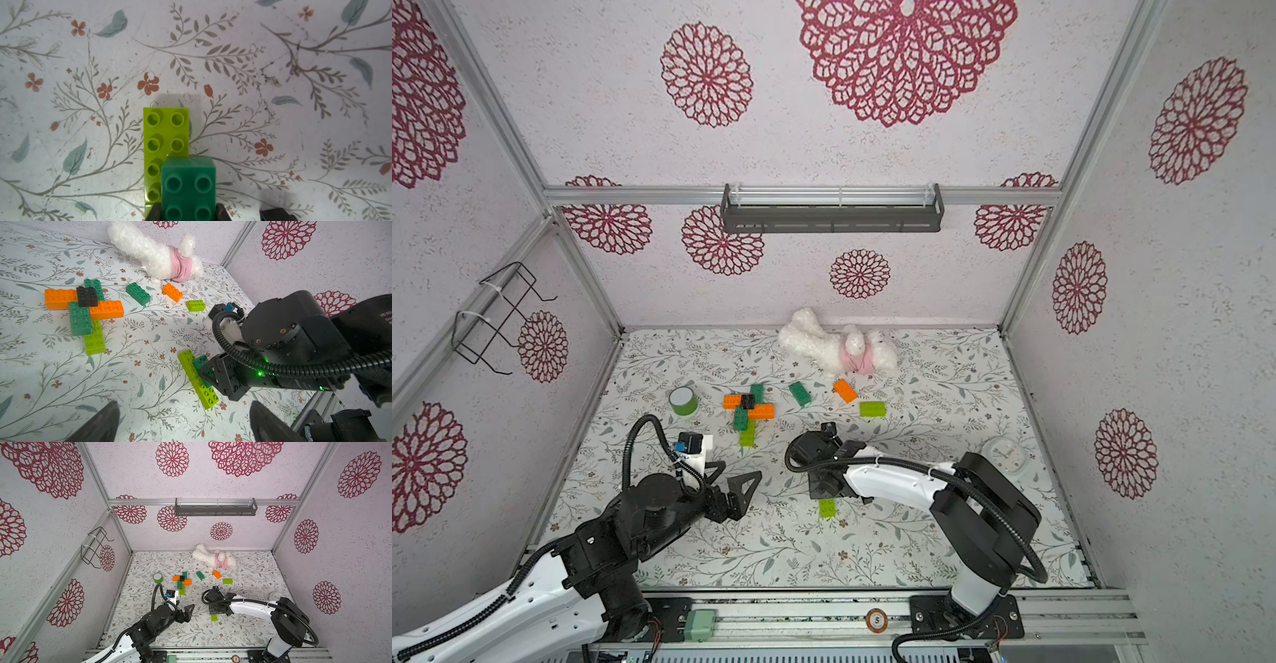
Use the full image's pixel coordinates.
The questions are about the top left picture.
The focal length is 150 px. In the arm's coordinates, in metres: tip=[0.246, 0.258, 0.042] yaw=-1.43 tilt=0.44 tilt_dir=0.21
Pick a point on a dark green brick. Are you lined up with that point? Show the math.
Dark green brick: pixel (188, 189)
Spot straight below the gripper: (189, 213)
Gap right in the image ≈ -0.001 m
Gap up in the image ≈ 0.019 m
Image right, in the arm's axes = (cos(yaw), sin(yaw)) = (cos(-1.43), sin(-1.43)) = (0.140, -0.990)
Image up, in the arm's axes = (-sin(yaw), cos(yaw)) = (0.990, 0.140)
Move = gap right · image right + gap up · image up = -0.001 · (0.140, -0.990) + 0.019 · (0.990, 0.140) = (0.019, 0.004) m
Target = tip + move = (0.246, 0.258) + (0.019, 0.004) = (0.265, 0.262) m
Length of the move = √(0.019² + 0.004²) = 0.019 m
Lined up (within 0.02 m)? 0.019 < 0.02, so yes
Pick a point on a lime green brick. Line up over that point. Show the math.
Lime green brick: pixel (165, 132)
Spot straight below the gripper: (189, 213)
Gap right in the image ≈ -0.018 m
Gap up in the image ≈ 0.048 m
Image right, in the arm's axes = (cos(yaw), sin(yaw)) = (cos(-1.43), sin(-1.43)) = (0.140, -0.990)
Image up, in the arm's axes = (-sin(yaw), cos(yaw)) = (0.990, 0.140)
Move = gap right · image right + gap up · image up = -0.018 · (0.140, -0.990) + 0.048 · (0.990, 0.140) = (0.045, 0.025) m
Target = tip + move = (0.246, 0.258) + (0.045, 0.025) = (0.291, 0.283) m
Length of the move = √(0.045² + 0.025²) = 0.051 m
Lined up to begin with (within 0.02 m)? 0.051 ≥ 0.02, so no
